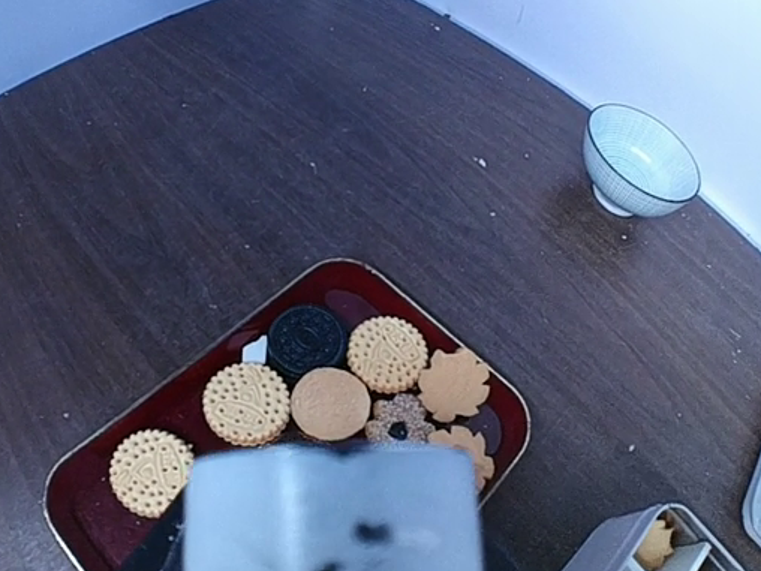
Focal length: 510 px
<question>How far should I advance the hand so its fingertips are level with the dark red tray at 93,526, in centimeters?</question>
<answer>Counting only the direction the gripper points, the dark red tray at 93,526 is ahead of the jaw tips by 7.8 centimeters.</answer>
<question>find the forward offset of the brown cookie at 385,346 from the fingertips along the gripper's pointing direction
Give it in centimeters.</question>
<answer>The remaining forward travel before the fingers are even with the brown cookie at 385,346 is 17.5 centimeters.</answer>
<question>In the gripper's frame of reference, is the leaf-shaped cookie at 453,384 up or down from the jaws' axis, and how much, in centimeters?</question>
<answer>For the arm to point straight at the leaf-shaped cookie at 453,384, its up/down shift in the end effector's frame is 10.0 centimeters down.</answer>
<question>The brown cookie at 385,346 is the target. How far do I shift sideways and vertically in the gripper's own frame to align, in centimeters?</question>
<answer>The sideways and vertical offset from the gripper's axis to the brown cookie at 385,346 is 4.2 centimeters to the right and 9.1 centimeters down.</answer>
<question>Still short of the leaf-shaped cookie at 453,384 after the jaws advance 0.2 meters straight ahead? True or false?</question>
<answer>False</answer>
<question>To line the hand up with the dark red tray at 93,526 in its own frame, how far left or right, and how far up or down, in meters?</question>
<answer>To line the gripper up with the dark red tray at 93,526 in its own frame, it should move 0.117 meters to the left and 0.148 meters down.</answer>
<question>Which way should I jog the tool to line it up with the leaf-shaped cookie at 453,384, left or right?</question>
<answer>In this image, the leaf-shaped cookie at 453,384 sits on the gripper's right.</answer>
